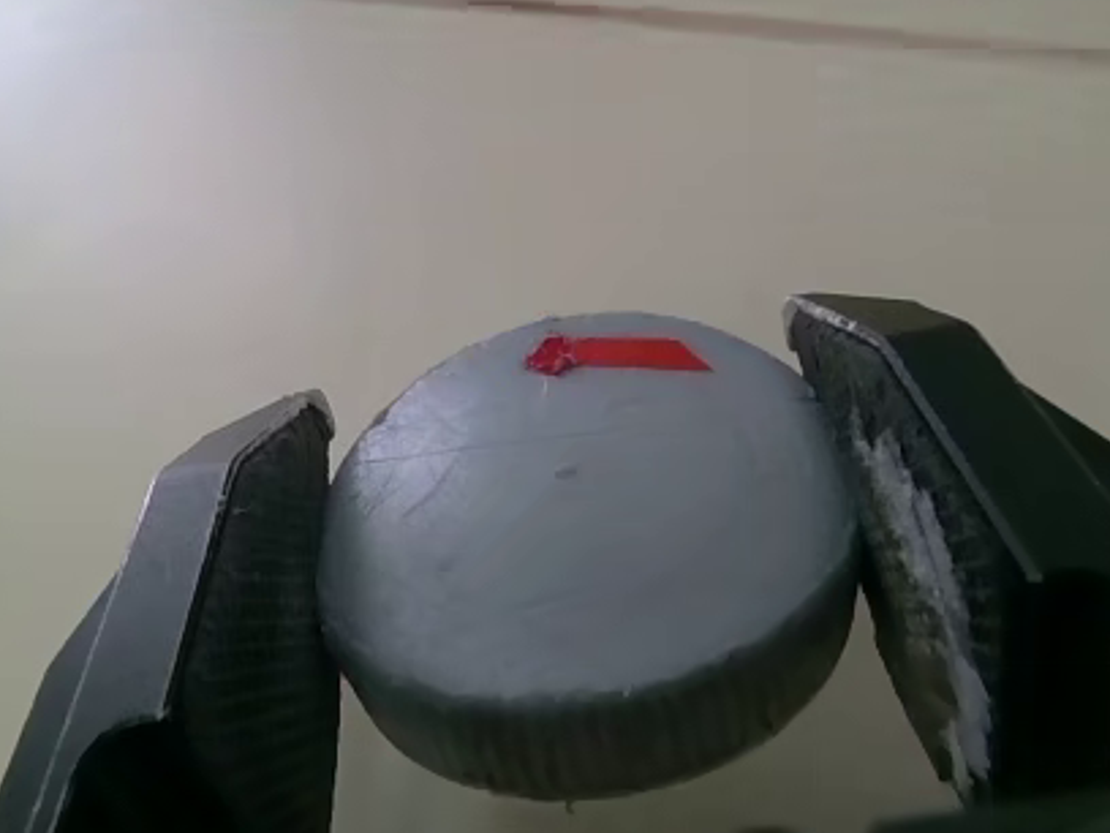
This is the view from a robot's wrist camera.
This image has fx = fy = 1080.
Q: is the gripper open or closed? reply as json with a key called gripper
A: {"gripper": "closed around an object"}
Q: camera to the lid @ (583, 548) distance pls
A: 8.2 centimeters
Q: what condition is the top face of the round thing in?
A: it's a bit scuffed, with some scratches and a small dent near the middle.
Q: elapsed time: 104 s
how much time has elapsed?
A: 104 seconds
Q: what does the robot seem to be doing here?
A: gripping a round grey object
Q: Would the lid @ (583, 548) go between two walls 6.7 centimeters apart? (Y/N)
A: Y
